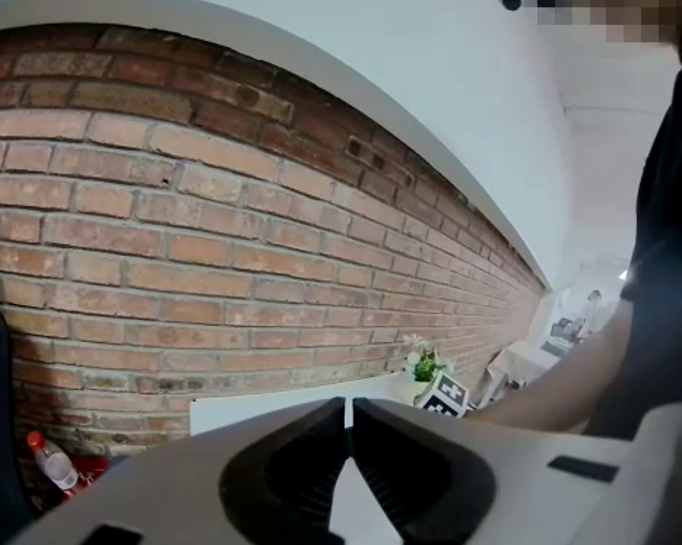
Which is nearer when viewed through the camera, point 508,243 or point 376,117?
point 376,117

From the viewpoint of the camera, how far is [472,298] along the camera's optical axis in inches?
39.52

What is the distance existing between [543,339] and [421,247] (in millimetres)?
3065

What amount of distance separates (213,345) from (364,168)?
20.55 inches

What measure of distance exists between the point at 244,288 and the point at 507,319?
6.288 ft

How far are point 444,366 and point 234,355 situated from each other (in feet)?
1.867

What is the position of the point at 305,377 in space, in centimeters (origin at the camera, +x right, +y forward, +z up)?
(-9.6, 55.8, -28.7)

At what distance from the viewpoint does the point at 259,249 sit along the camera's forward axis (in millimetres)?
423

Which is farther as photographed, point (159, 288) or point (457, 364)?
point (457, 364)

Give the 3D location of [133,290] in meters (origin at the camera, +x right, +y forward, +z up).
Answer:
(-0.370, 0.307, -0.024)

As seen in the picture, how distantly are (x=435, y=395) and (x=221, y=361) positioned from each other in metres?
0.431

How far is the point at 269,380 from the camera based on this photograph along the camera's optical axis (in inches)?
19.60

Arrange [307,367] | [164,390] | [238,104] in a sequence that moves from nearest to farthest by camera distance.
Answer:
[238,104]
[164,390]
[307,367]

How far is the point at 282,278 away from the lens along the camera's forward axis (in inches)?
18.23

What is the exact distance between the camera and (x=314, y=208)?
0.467 m

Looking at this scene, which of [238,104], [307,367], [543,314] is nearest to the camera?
[238,104]

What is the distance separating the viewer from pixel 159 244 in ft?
1.057

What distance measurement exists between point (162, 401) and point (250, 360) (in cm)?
22.7

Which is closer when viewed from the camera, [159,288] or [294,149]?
[159,288]

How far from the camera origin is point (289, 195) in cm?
43.1

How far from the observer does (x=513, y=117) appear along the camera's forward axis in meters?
0.603

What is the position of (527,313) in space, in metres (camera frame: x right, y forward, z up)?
(2.102, 2.017, -0.419)

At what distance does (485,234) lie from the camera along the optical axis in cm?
91.6
